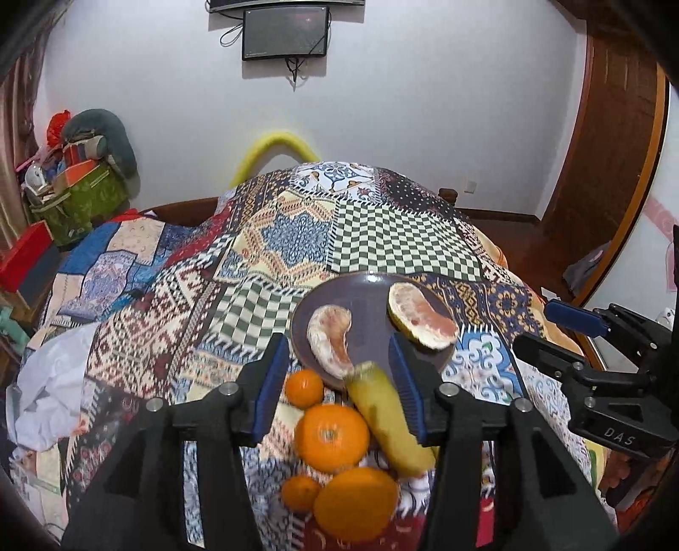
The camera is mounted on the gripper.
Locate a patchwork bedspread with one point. (297,237)
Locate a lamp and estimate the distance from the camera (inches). The camera can't see the lamp from here.
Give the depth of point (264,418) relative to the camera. 2.8 in, roughly.
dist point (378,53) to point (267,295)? It's about 51.9 in.
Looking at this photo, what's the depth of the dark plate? Maybe 13.5 in.
